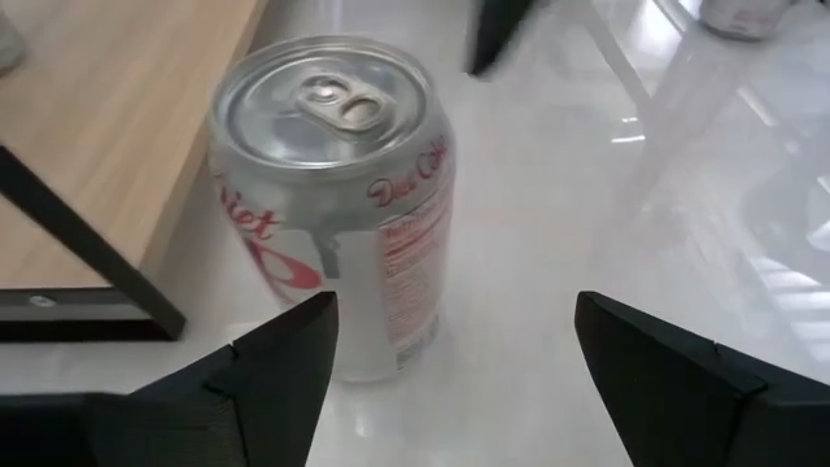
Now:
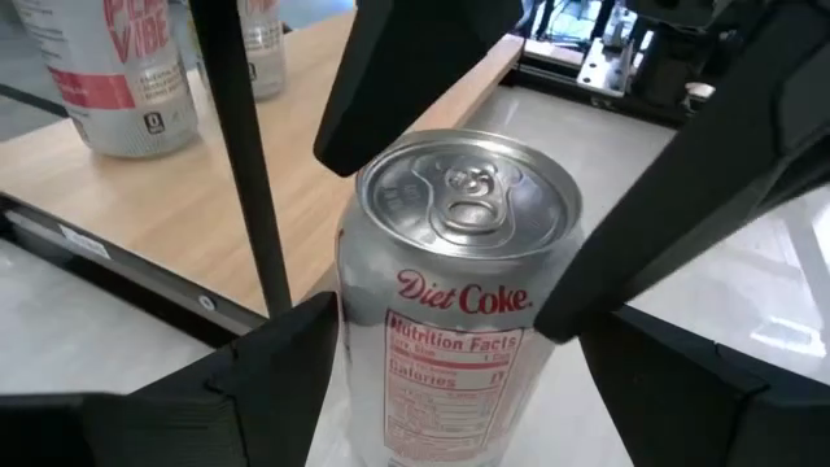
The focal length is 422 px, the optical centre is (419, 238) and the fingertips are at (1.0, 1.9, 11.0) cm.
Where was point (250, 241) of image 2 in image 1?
[55, 236]
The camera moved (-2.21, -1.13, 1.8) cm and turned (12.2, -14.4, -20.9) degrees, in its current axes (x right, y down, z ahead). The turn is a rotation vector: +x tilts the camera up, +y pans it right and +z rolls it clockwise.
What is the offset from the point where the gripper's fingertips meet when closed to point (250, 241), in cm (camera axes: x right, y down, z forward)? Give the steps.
Same point in image 1: (55, 236)
Lens distortion: too large to triangulate
Depth ≈ 13.3 cm
Right of the camera = (x - centre x) * depth / focal length = (250 - 419) * 13.3 / 422 = -5.3 cm
Down from the camera = (y - centre y) * depth / focal length = (241 - 238) * 13.3 / 422 = 0.1 cm
From the fingertips = (right, down, depth) - fingertips = (-5.3, 0.1, 13.3) - (1.0, 1.9, 11.0) = (-6.3, -1.8, 2.3) cm
Would closing now pinch that exact spot? no
